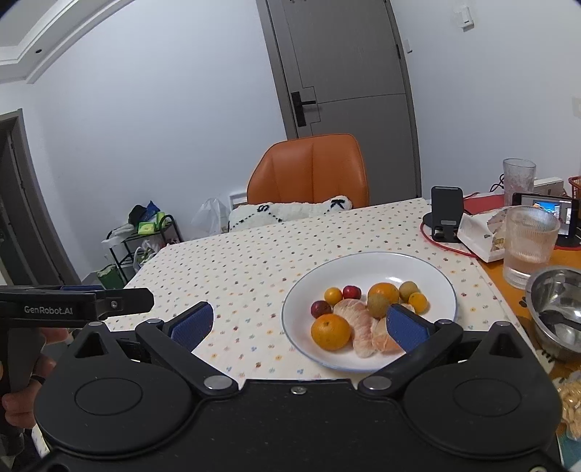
**How wide is the whole orange seen at (329,330) from the gripper's point of view?
A: 1.6 in
B: 3.0 in**
A

**What is the depth value of the white plate?
A: 8.8 in
B: 15.1 in
C: 25.7 in
D: 5.2 in**
B

**Find the depth of the red fruit seen at (349,292).
A: 1.9 in
B: 13.5 in
C: 3.6 in
D: 7.0 in**
B

**Tell me how far into the scene the small orange seen at (386,289) sits, measured from the camera.
A: 7.7 in
B: 12.2 in**
B

